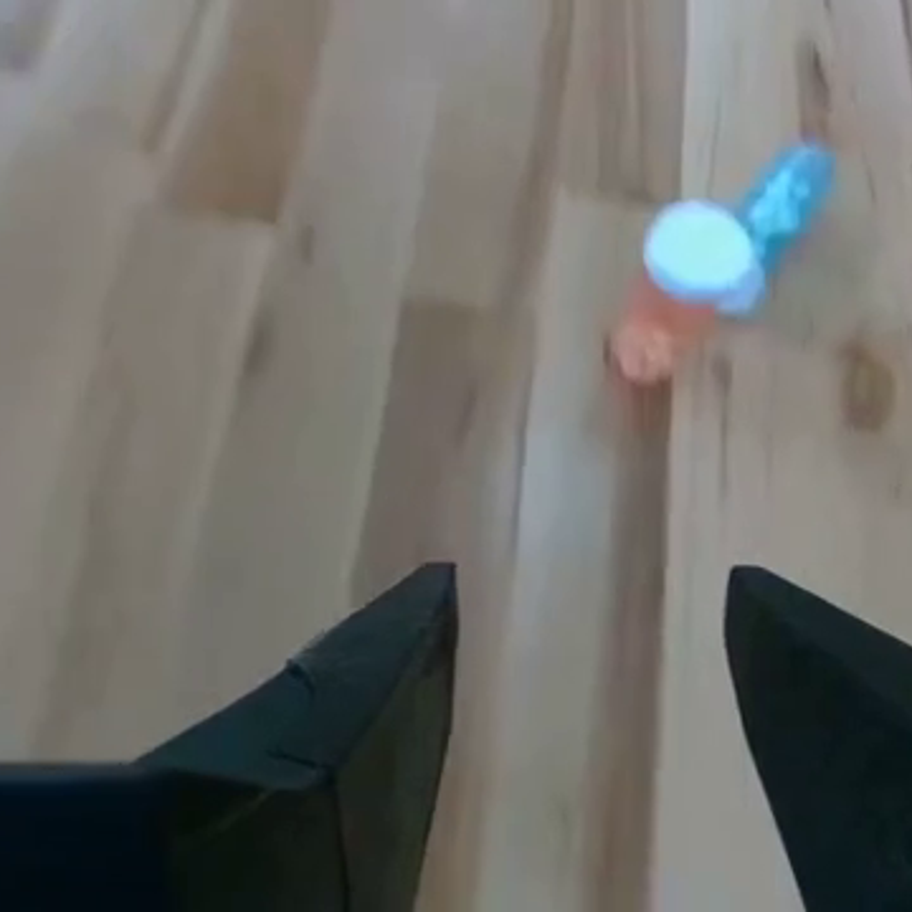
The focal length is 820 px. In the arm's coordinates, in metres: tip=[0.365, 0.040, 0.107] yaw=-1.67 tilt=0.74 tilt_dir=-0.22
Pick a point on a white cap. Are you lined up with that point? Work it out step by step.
White cap: pixel (705, 267)
Spot straight below the gripper: (521, 703)
Error right in the image ≈ 0.038 m
Error up in the image ≈ 0.099 m
Image right, in the arm's axes = (cos(yaw), sin(yaw)) = (cos(-1.67), sin(-1.67)) = (-0.099, -0.995)
Image up, in the arm's axes = (-sin(yaw), cos(yaw)) = (0.995, -0.099)
Move = error right * image right + error up * image up = 0.038 * (-0.099, -0.995) + 0.099 * (0.995, -0.099) = (0.095, -0.048) m
Goal = tip + move = (0.365, 0.040) + (0.095, -0.048) = (0.460, -0.008) m
Distance to move = sqrt(0.095^2 + (-0.048)^2) = 0.106 m
Lined up (within 0.02 m)? 0.106 >= 0.02, so no
